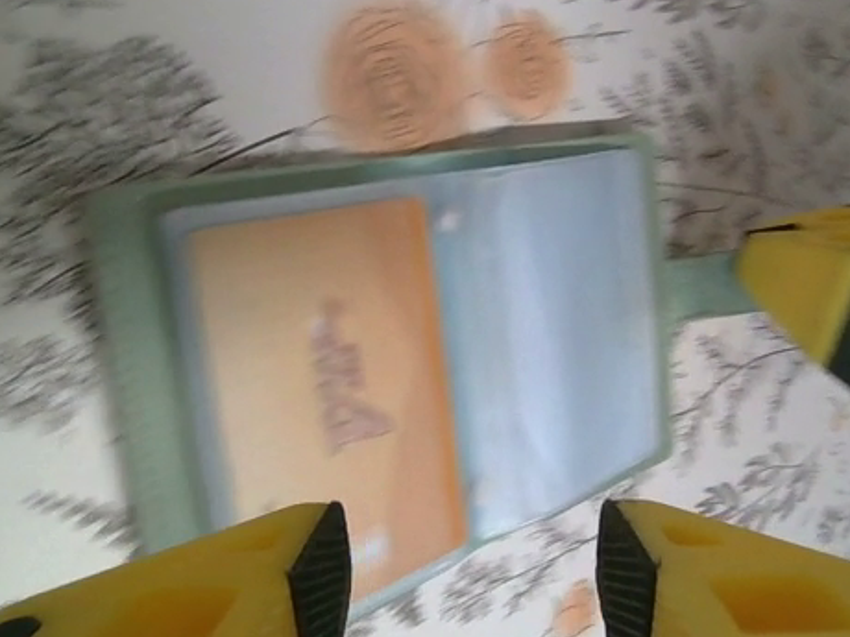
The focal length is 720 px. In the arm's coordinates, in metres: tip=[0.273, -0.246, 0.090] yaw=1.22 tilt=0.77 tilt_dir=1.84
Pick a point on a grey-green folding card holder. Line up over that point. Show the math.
Grey-green folding card holder: pixel (132, 268)
Where the gripper would land: (258, 426)
Offset right in the image ≈ -0.023 m
Offset up in the image ≈ 0.034 m
Image right, in the arm's axes = (cos(yaw), sin(yaw)) = (cos(1.22), sin(1.22)) = (0.344, 0.939)
Image up, in the arm's axes = (-sin(yaw), cos(yaw)) = (-0.939, 0.344)
Move = offset right × image right + offset up × image up = -0.023 × (0.344, 0.939) + 0.034 × (-0.939, 0.344) = (-0.040, -0.010) m
Target = tip + move = (0.273, -0.246) + (-0.040, -0.010) = (0.233, -0.256) m
Distance to move = √((-0.040)² + (-0.010)²) = 0.041 m
Lined up already (within 0.02 m)? 0.041 ≥ 0.02, so no
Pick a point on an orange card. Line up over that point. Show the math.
Orange card: pixel (320, 331)
Where the gripper would land: (258, 426)
Offset right in the image ≈ 0.013 m
Offset up in the image ≈ 0.020 m
Image right, in the arm's axes = (cos(yaw), sin(yaw)) = (cos(1.22), sin(1.22)) = (0.344, 0.939)
Image up, in the arm's axes = (-sin(yaw), cos(yaw)) = (-0.939, 0.344)
Move = offset right × image right + offset up × image up = 0.013 × (0.344, 0.939) + 0.020 × (-0.939, 0.344) = (-0.014, 0.019) m
Target = tip + move = (0.273, -0.246) + (-0.014, 0.019) = (0.259, -0.227) m
Distance to move = √((-0.014)² + 0.019²) = 0.024 m
Lined up already (within 0.02 m)? 0.024 ≥ 0.02, so no
